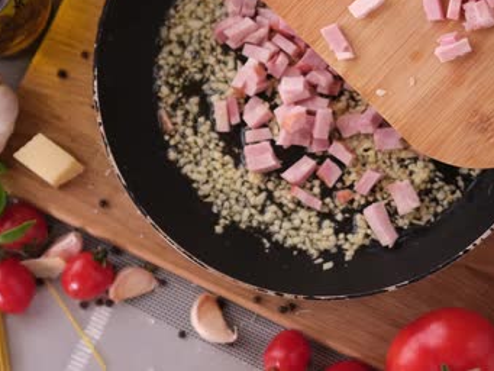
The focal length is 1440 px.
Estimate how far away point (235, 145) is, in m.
0.800
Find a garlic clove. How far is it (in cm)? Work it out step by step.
Pixel: (210, 321)
Endpoints: (196, 300), (226, 344)
Apparent size = sqrt((226 - 196)**2 + (344 - 300)**2) = 53 px
Actual size ~ 3.0 cm
Distance = focal length * actual size / apparent size = 1440 * 3.0 / 53 = 81.5 cm
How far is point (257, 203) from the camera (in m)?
0.793
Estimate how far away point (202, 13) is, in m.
0.807
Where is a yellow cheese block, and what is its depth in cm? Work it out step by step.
Pixel: (48, 161)
Endpoints: (22, 147), (78, 174)
Apparent size = sqrt((78 - 22)**2 + (174 - 147)**2) = 62 px
Actual size ~ 3.4 cm
Distance = focal length * actual size / apparent size = 1440 * 3.4 / 62 = 79.0 cm
